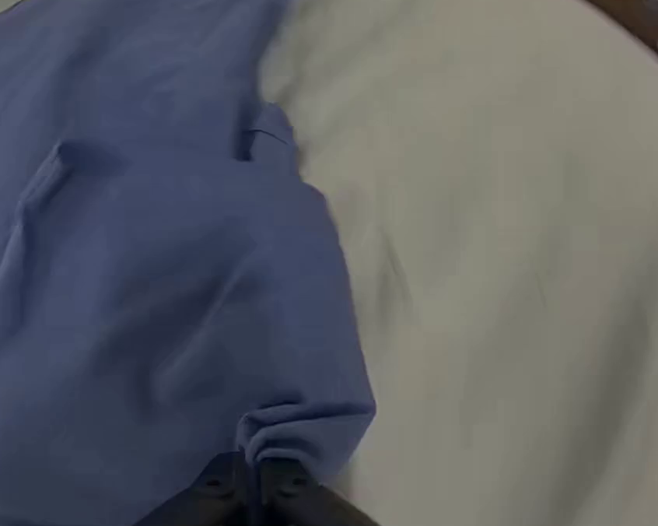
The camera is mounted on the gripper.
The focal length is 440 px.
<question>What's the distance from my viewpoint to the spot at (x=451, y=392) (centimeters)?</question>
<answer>13.0 centimeters</answer>
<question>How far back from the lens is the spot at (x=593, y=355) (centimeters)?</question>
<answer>13.4 centimeters</answer>
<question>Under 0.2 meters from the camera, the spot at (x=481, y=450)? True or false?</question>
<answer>True</answer>
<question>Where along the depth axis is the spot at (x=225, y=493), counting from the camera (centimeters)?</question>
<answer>8.3 centimeters</answer>
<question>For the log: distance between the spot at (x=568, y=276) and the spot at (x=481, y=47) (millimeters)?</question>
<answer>151 millimeters</answer>
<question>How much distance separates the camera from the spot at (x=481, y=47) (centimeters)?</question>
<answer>23.0 centimeters</answer>
